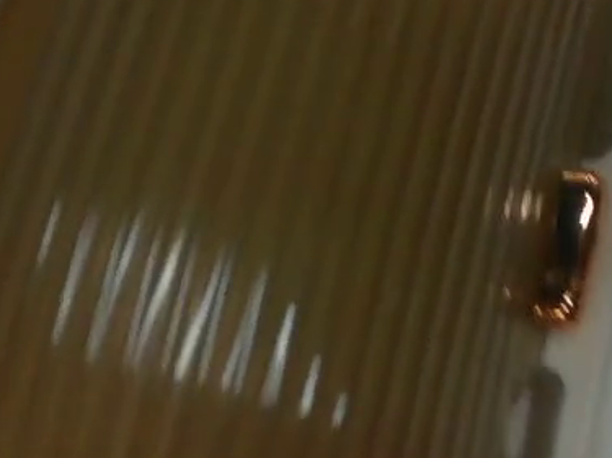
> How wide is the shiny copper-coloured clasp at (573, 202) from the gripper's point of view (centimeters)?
1.4cm
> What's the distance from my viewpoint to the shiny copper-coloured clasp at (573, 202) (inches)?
11.1in
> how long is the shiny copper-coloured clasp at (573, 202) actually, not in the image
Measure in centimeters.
4.5cm
